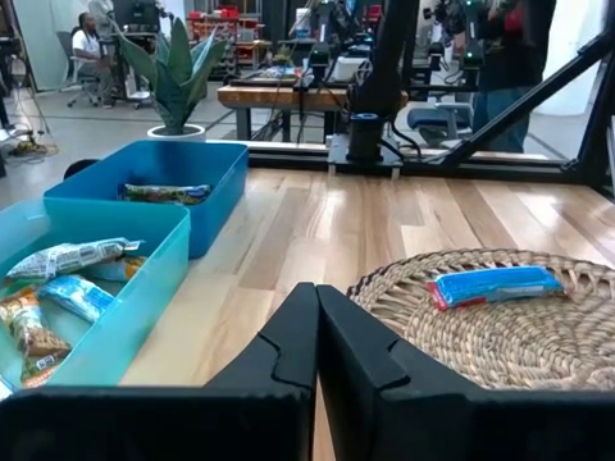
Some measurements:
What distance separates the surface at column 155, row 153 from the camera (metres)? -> I'd say 0.663 m.
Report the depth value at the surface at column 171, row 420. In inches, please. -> I'd estimate 1.3 in.
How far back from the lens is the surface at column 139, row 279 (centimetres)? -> About 30.8 cm from the camera.
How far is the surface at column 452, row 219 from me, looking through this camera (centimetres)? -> It's 57.2 cm away.
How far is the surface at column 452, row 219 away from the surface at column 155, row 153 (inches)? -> About 18.3 in.
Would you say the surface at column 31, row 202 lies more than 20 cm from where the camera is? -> Yes.
